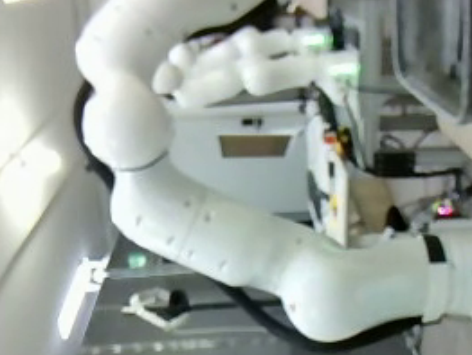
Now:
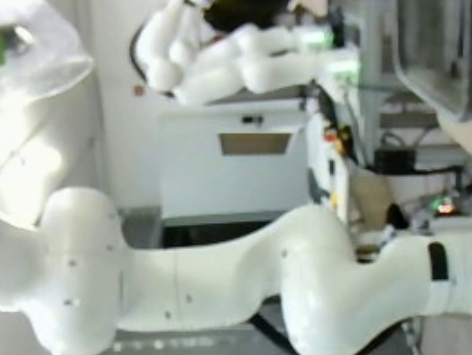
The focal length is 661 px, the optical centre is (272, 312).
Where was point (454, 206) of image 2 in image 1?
[454, 208]
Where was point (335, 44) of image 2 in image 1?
[335, 46]
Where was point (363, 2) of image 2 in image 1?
[362, 5]
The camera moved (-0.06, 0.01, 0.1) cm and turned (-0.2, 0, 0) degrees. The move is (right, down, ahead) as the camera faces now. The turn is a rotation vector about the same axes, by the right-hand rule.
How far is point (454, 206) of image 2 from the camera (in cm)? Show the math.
Same point in image 1: (454, 208)
Lens distortion: too large to triangulate
Depth ~ 261.6 cm
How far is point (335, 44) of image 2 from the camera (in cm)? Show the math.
Same point in image 1: (335, 46)
Lens distortion: too large to triangulate
Depth ~ 242.7 cm
